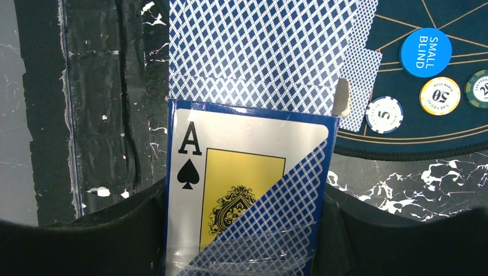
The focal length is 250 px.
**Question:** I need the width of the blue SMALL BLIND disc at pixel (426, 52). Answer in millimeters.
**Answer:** 52mm

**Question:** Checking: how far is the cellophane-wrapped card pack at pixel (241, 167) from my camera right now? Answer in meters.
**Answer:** 0.097m

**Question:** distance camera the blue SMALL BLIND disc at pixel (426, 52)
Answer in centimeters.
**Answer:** 25.5cm

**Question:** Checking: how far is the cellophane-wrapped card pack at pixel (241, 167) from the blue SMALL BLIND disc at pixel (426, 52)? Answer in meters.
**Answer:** 0.267m

